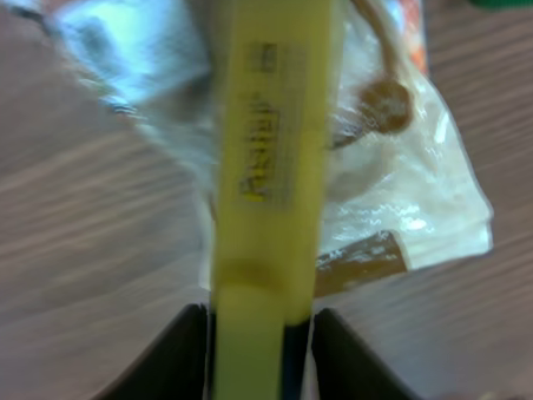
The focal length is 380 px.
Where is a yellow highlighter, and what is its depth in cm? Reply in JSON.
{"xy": [284, 40], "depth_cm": 7.5}
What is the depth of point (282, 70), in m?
0.076
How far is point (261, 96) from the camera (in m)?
0.077
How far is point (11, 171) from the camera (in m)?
0.198
